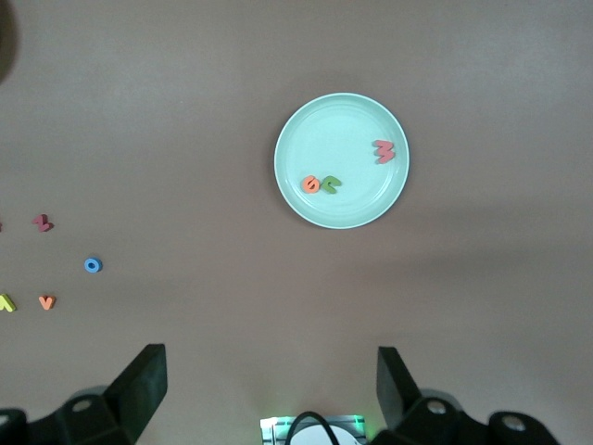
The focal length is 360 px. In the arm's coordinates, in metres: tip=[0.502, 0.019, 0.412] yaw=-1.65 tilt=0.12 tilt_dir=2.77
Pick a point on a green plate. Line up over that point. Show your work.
Green plate: pixel (339, 125)
Going straight down, the gripper lands at: (297, 204)
Error right in the picture ≈ 0.064 m
Error up in the picture ≈ 0.116 m
Picture right, in the arm's axes = (cos(yaw), sin(yaw)) = (cos(-1.65), sin(-1.65)) = (-0.079, -0.997)
Picture up, in the arm's axes = (-sin(yaw), cos(yaw)) = (0.997, -0.079)
Move = error right × picture right + error up × picture up = 0.064 × (-0.079, -0.997) + 0.116 × (0.997, -0.079) = (0.111, -0.073) m
Target = tip + move = (0.502, 0.019) + (0.111, -0.073) = (0.613, -0.054) m
Distance to move = √(0.111² + (-0.073)²) = 0.133 m
Lined up already (within 0.02 m)? 0.133 ≥ 0.02, so no
